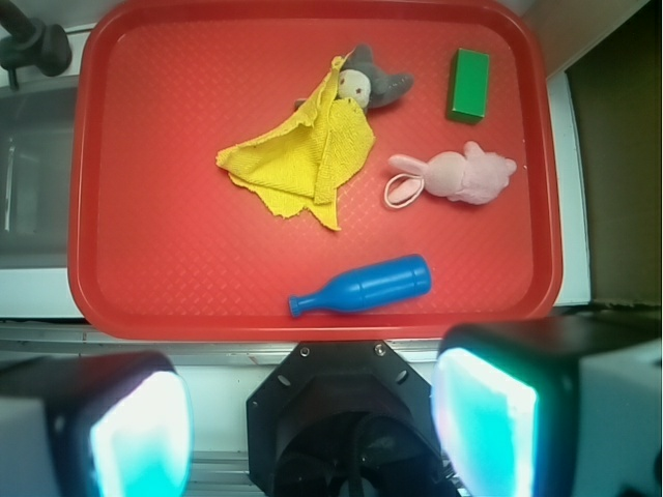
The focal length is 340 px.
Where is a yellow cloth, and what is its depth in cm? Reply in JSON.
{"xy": [306, 155], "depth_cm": 27.2}
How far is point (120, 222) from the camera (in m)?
0.280
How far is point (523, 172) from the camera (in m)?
0.290
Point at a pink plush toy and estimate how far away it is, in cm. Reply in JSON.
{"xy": [456, 174], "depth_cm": 25.5}
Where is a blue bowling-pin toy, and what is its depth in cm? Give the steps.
Location: (363, 286)
Edges: (290, 308), (430, 271)
Span in pixels = √((430 - 290)² + (308 - 271)²) = 145 px
True span ≈ 10.8 cm
Depth = focal length · true span / span in pixels = 340 · 10.8 / 145 = 25.3 cm
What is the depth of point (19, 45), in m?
0.263
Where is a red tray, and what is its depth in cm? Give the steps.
Location: (105, 207)
Edges: (73, 170), (553, 170)
Span in pixels = 553 - 73 = 480 px
True span ≈ 40.3 cm
Depth = focal length · true span / span in pixels = 340 · 40.3 / 480 = 28.5 cm
